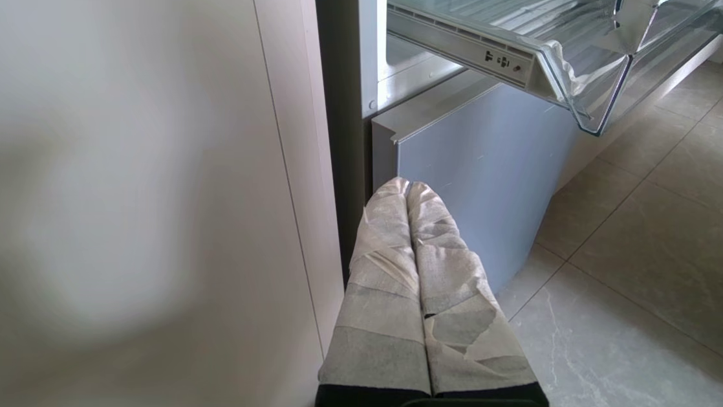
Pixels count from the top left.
Operator: Tell me how far into the scene the spot at (86, 251) sits, measured from the camera. Use cm. No need to be exact. Answer in JSON.
Robot: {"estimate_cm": 37}
Operator: How far is the spot at (69, 76) from me, looking through this camera in cm? No need to be exact. Answer in JSON.
Robot: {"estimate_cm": 30}
Operator: what depth is the spot at (27, 271) at
Use cm. No need to be exact. Answer in JSON.
Robot: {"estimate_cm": 34}
Operator: Depth reading at the spot at (35, 385) in cm? No need to be exact. Answer in JSON.
Robot: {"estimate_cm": 40}
Operator: From where this photo was taken, how far away is the spot at (568, 178) in cm? No need to be exact. Answer in JSON.
Robot: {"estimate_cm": 145}
